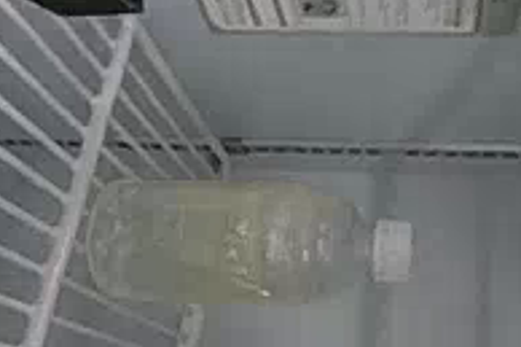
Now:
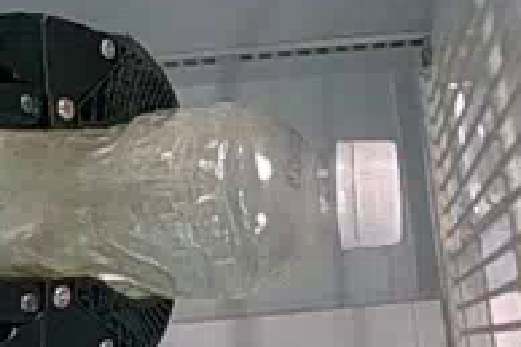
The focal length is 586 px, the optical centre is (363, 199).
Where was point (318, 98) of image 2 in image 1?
[477, 200]
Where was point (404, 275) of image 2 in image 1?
out of view
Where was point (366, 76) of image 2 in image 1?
out of view
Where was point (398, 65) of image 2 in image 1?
out of view
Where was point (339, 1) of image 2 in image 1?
out of view
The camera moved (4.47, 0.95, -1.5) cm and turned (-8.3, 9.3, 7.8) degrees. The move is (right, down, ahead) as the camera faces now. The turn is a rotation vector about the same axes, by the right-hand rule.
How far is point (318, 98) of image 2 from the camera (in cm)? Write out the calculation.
In image 1: (477, 200)
Lens distortion: small
With the camera's turn undone = (477, 200) rotated by (8.3, -9.3, -7.8) degrees = (375, 106)
Disparity in x = 375 - 318 = 57 px
Pixels from centre = 375 - 363 = 12 px
Depth = (focal length · move right - pixels from centre · move ahead) / disparity = (586 · 4.47 - 12 · (-1.5)) / 57 = (2619.42 - (-18)) / 57 = 2637.42 / 57 = 46.3 cm
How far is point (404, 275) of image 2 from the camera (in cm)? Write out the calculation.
In image 1: out of view, so can't triangulate
Depth by eye ≈ 43.1 cm
